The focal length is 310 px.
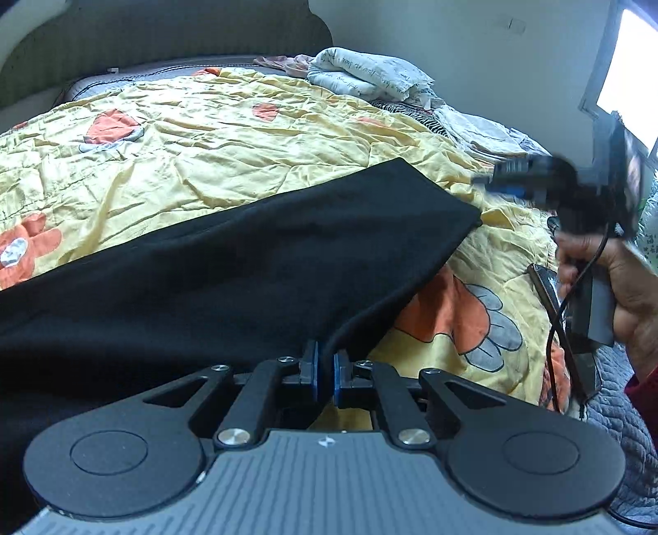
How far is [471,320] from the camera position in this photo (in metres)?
0.208

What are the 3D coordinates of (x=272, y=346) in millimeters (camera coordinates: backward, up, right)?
(-163, -39, -29)

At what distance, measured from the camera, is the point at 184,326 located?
0.511 ft

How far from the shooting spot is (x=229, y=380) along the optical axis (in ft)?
0.296

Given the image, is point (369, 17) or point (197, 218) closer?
point (197, 218)

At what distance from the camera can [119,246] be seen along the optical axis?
17.8 centimetres

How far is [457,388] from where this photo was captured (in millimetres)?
84

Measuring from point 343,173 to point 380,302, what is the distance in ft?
0.625

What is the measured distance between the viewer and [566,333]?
208 mm

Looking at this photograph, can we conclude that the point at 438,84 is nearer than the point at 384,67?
No

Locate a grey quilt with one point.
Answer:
(617,420)

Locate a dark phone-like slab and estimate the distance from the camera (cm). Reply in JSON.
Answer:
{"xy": [547, 288], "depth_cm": 25.1}

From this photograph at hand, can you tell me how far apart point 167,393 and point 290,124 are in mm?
441

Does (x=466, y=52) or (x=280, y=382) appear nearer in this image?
(x=280, y=382)

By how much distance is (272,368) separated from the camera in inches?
3.81

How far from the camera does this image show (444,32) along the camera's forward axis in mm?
1305

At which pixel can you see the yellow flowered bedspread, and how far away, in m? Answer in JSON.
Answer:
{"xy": [206, 144], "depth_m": 0.324}

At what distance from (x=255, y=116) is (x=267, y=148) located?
0.143m

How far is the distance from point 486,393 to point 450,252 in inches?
6.93

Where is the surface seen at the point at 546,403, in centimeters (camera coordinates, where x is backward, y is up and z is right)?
(-17.2, -9.6, 16.6)
